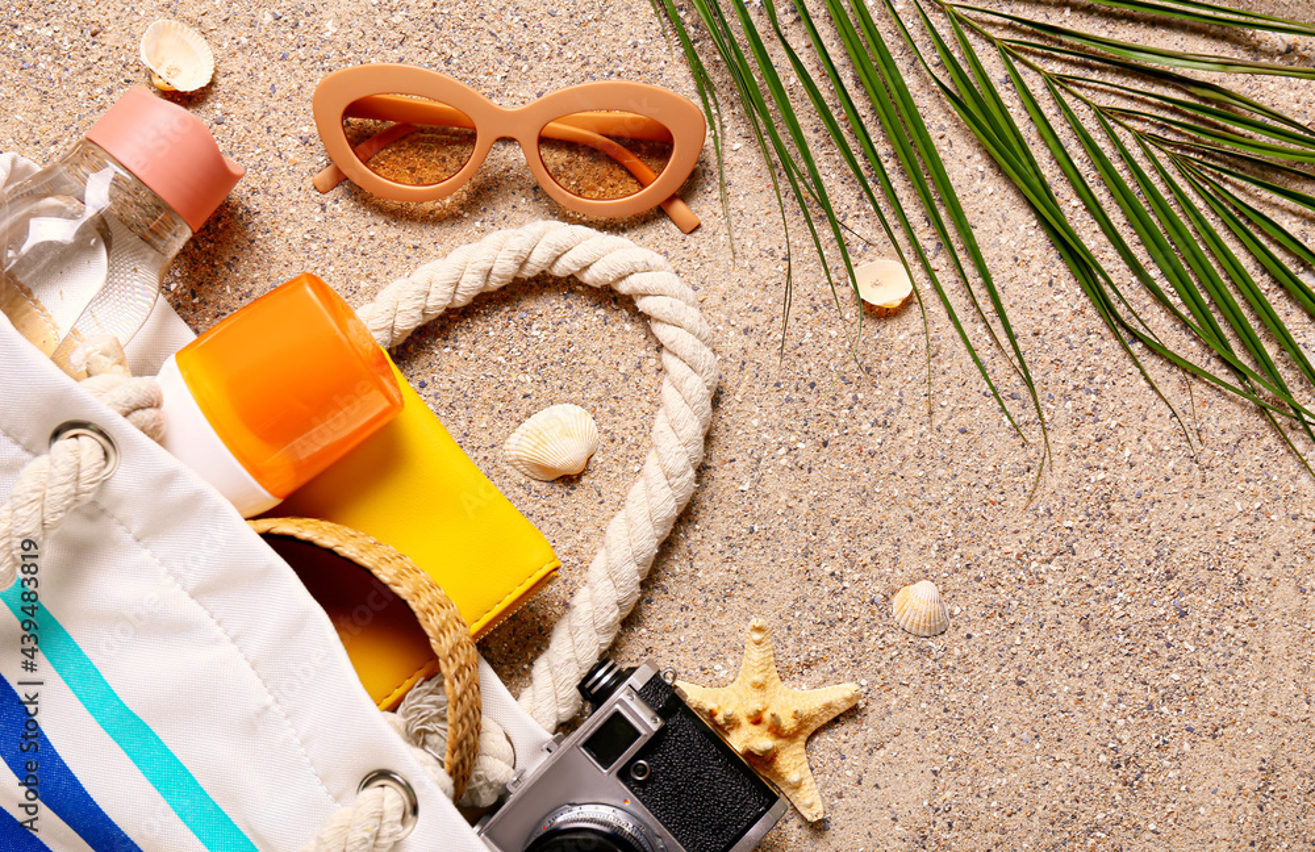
> What is the distance between the camera and the sunscreen bottle at (275, 393) in meters? Reply in plain English.
Somewhere near 0.335 m.
> What is the distance between the camera and the pink bottle cap at (167, 153) in meters? Reply in plain English.
Somewhere near 0.364 m.
> What is the distance between the camera and the starfish in meters? Reply in plain English.
Somewhere near 0.395 m.
> What is the distance between the camera and the woven straw item in meters? Reply in plain English.
Somewhere near 0.330 m.
> What is the distance between the camera and the yellow pouch in meters? Reply in plain English.
Somewhere near 0.376 m.
> What is the distance between the camera and the sunglasses lens at (605, 153) in meters? Reply in plain English.
Somewhere near 0.424 m.
> If you measured straight from the starfish at (771, 718) to the spot at pixel (555, 410) with a ruler, what would you get in meters? Reply in plain English.
Somewhere around 0.147 m.
